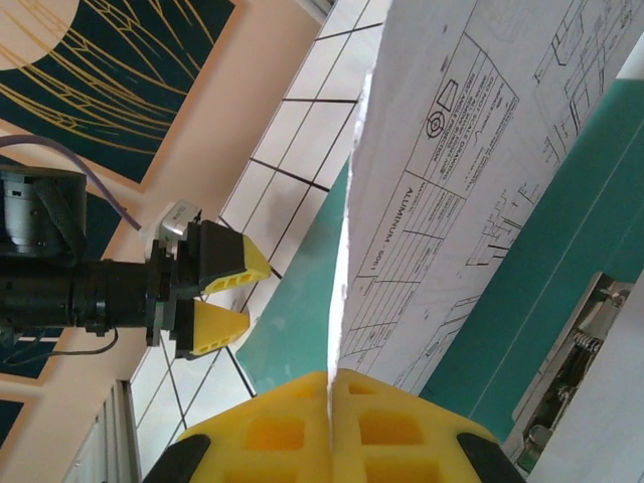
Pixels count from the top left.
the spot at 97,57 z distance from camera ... 21.1 inches
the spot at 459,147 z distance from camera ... 4.4 inches
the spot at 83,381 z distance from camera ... 26.0 inches
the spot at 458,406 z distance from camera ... 8.4 inches
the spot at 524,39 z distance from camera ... 4.3 inches
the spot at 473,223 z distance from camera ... 6.0 inches
